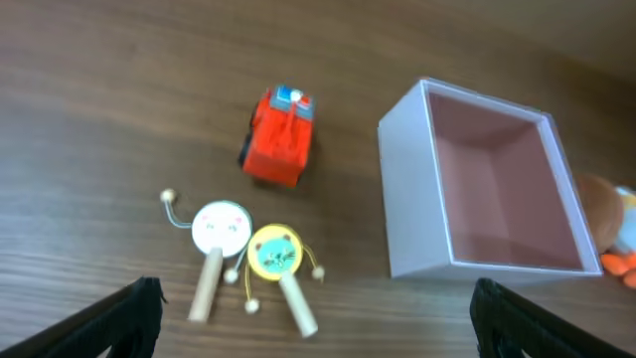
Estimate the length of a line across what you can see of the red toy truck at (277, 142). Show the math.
Actual span ≈ 8.6 cm
Edge pixels: (266, 180), (295, 89)
Span in the image = √((295 - 266)² + (180 - 89)²) = 96 px
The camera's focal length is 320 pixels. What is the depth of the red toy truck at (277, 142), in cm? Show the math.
Distance from the camera = focal length × actual span / span in the image = 320 × 8.6 / 96 = 28.7 cm
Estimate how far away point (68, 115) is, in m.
0.285
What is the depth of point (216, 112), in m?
0.337
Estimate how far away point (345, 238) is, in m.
0.332
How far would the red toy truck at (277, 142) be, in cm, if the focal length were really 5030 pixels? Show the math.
Distance from the camera = focal length × actual span / span in the image = 5030 × 8.6 / 96 = 450.6 cm
